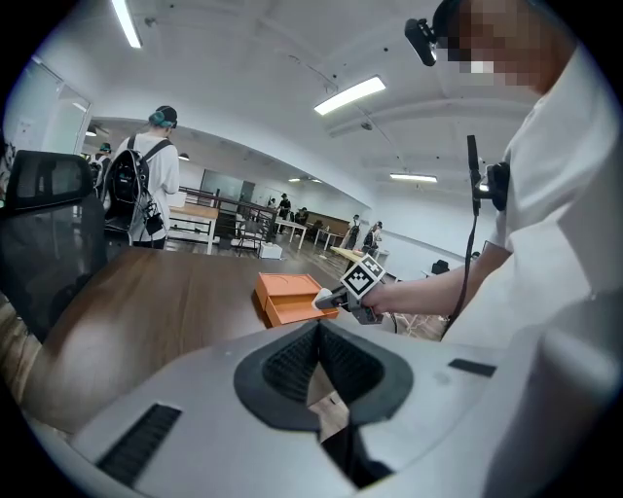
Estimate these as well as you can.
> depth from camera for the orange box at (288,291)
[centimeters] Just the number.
53.8
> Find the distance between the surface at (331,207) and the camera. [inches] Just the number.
229.0
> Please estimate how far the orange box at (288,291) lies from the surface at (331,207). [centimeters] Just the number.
564.9
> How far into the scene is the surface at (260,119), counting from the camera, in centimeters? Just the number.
254.1
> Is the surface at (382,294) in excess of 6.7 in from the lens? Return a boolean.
True
